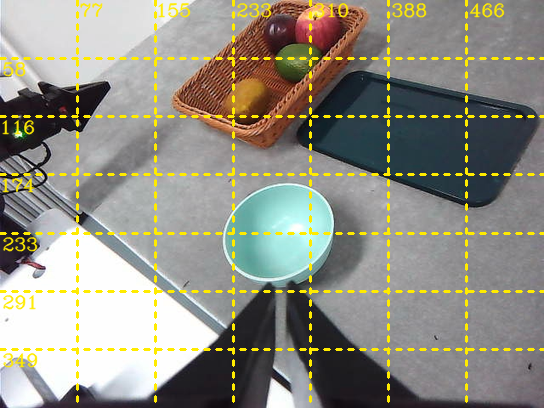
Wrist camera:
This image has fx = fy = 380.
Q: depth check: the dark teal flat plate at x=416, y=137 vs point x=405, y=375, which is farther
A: I think the dark teal flat plate at x=416, y=137.
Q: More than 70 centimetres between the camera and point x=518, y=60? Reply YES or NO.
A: NO
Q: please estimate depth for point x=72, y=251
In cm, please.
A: That's 52.8 centimetres.
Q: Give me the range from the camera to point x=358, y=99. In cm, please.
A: 55.6 centimetres or so.
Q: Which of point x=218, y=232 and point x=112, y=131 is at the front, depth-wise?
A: Should be point x=218, y=232.
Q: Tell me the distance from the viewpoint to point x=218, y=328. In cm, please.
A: 41.3 centimetres or so.
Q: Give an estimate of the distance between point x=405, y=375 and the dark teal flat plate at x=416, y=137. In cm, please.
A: roughly 28.4 centimetres
